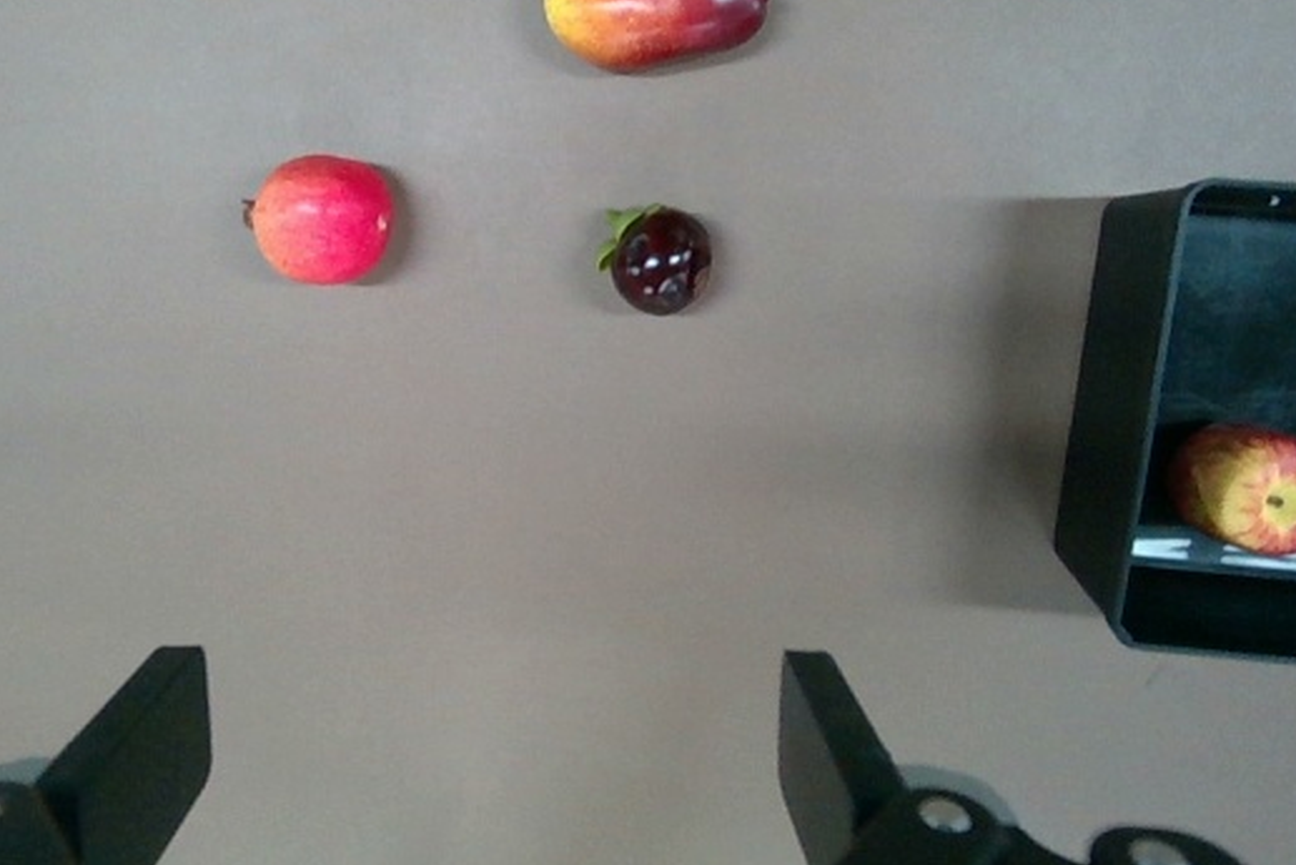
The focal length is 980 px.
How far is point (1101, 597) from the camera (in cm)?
51.8
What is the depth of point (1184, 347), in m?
0.572
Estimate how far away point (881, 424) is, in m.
0.597
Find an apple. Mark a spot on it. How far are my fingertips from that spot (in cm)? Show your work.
Where the fingertips would meet: at (493, 701), depth ≈ 16.4 cm
Apple: at (1259, 487), depth ≈ 51.4 cm
Ahead = object depth - fingertip depth = 51.4 - 16.4 = 35.0 cm
Right of the fingertips ≈ 38.7 cm
Down from the fingertips ≈ 2.0 cm
Total distance = √(ahead² + right² + down²) = √(35.0² + 38.7² + 2.0²) = 52.2 cm
